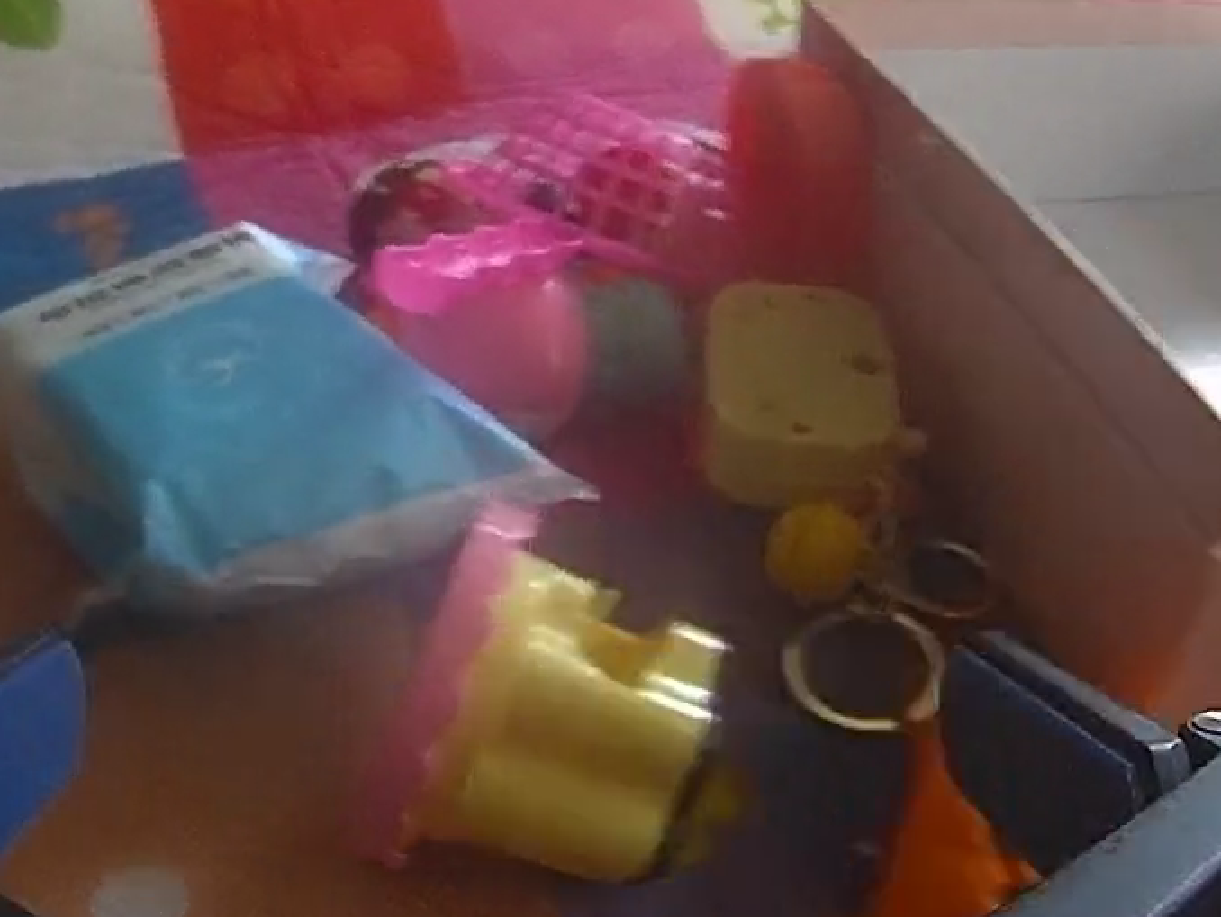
(1) Switching this landscape shot to portrait by rotating it 90 degrees to the right, is the blue wipes packet at (215, 429) below or above the yellow cheese-shaped block at (795, 364)?
Solution: above
(2) Imagine looking back at the camera from the far side of the scene. Would the blue wipes packet at (215, 429) be on your right or left compared to the yellow cheese-shaped block at (795, 364)?
Solution: right
